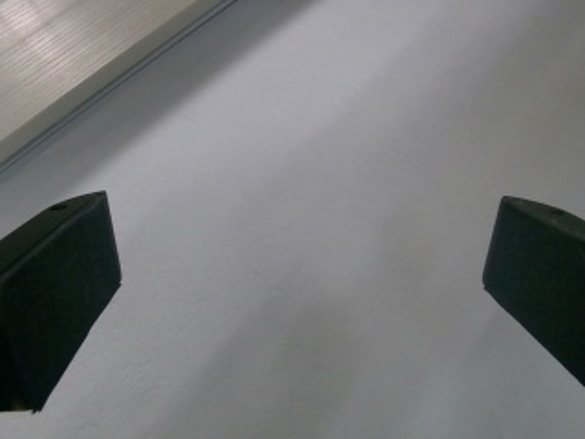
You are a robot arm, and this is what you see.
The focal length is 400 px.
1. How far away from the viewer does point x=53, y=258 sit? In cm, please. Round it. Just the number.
7
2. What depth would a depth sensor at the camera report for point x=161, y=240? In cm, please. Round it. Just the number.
16
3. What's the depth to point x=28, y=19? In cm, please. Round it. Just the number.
23
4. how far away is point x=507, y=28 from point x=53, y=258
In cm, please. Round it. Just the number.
23
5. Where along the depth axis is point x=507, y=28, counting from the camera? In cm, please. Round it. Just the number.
20
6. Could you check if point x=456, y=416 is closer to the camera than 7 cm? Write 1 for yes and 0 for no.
0
